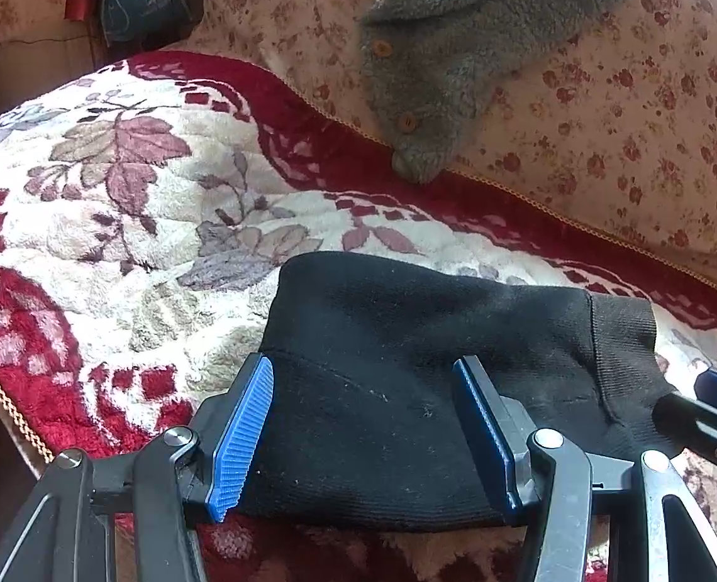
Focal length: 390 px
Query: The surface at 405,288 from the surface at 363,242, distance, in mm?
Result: around 155 mm
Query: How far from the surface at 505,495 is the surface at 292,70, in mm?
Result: around 603 mm
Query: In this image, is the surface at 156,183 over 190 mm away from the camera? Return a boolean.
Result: true
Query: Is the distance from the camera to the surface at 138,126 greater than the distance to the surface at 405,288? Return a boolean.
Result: true
